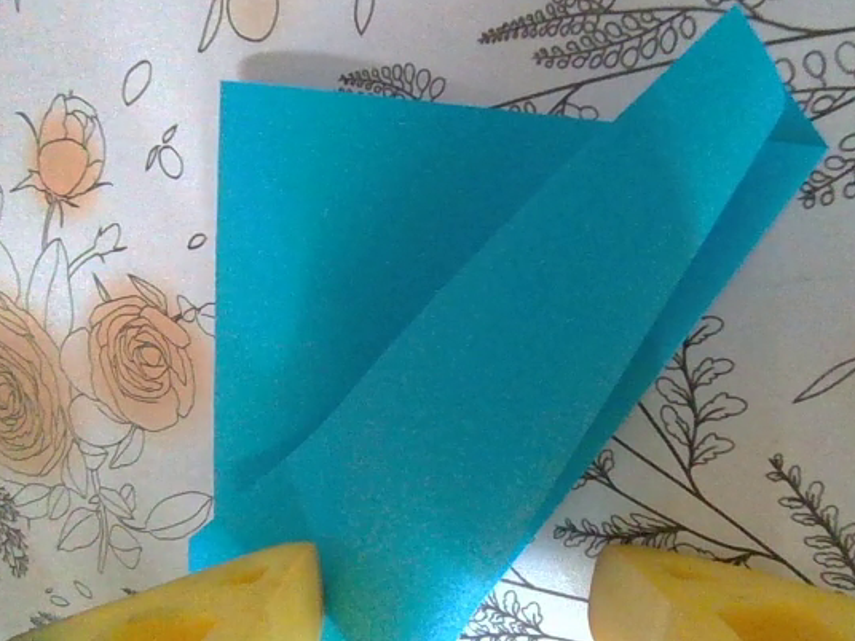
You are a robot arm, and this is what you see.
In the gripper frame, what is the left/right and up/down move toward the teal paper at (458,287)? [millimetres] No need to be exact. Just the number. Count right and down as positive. (-1, -43)
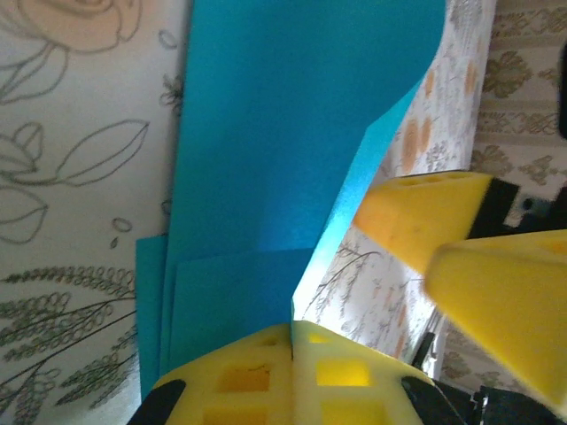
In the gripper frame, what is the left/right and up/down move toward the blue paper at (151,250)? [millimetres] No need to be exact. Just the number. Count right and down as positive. (-33, -30)
